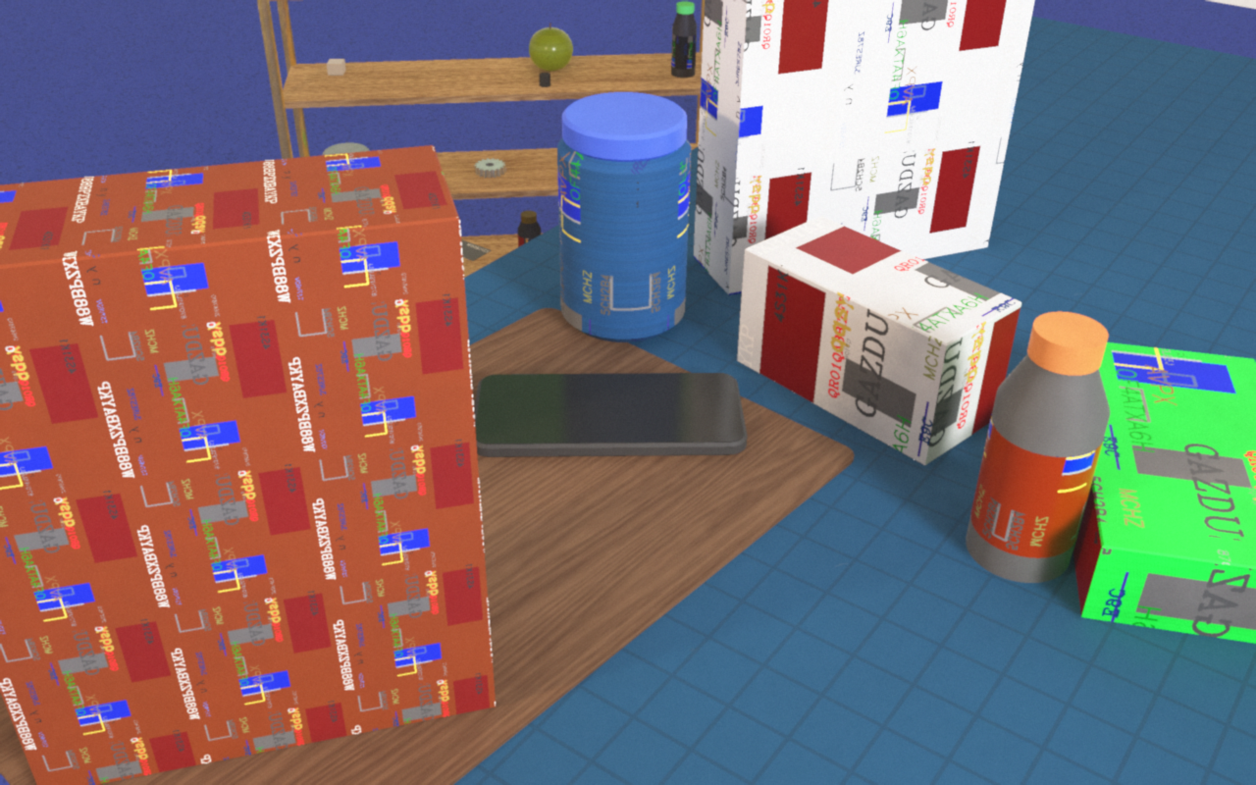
Can you tell how far the box at [875, 336] is from the camera?
=> The camera sees the box at [875, 336] at a depth of 62.2 centimetres.
Can you tell how far the bottle at [1041, 452] is from the camera?
=> The camera sees the bottle at [1041, 452] at a depth of 51.9 centimetres.
Can you tell how far the spot at pixel [230, 720] is from the camera?
=> The camera sees the spot at pixel [230, 720] at a depth of 45.7 centimetres.
